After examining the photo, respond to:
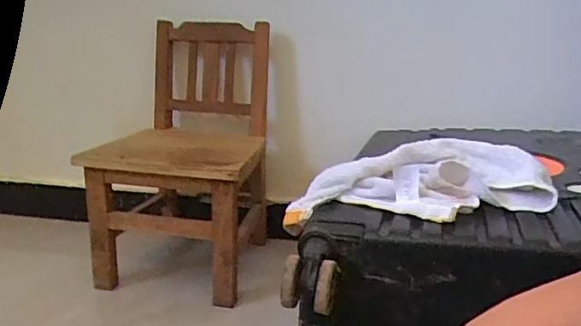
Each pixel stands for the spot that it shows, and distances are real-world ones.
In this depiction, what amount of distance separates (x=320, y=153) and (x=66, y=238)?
0.698 m

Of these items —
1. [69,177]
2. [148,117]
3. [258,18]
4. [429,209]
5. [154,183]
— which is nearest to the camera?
[429,209]

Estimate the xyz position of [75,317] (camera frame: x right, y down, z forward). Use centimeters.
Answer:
(-37.5, 26.9, 90.9)

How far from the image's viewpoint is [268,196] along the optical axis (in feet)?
3.907

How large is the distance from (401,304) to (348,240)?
8.4 centimetres

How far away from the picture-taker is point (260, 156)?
1.114 metres

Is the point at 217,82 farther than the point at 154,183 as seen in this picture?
Yes

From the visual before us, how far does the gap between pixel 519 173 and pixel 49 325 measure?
2.550ft

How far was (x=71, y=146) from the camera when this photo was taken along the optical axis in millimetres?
1312

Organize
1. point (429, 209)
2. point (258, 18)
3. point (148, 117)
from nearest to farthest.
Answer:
1. point (429, 209)
2. point (258, 18)
3. point (148, 117)

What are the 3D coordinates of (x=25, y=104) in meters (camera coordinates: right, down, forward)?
(-0.650, -0.143, 1.274)

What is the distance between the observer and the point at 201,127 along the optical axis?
1.180 metres

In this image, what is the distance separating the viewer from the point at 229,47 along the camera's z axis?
1.118 meters

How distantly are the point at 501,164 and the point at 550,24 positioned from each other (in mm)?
205

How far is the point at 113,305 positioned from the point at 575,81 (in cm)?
89.3

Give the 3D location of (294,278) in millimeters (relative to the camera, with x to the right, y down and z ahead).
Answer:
(4, 115, 515)

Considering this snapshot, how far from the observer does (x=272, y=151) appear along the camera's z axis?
137.1 cm

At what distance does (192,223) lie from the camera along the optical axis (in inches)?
35.68

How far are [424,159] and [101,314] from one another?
2.063ft

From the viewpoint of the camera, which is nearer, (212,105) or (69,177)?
(212,105)

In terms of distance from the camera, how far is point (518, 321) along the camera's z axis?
0.319 m

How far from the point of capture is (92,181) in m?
0.944
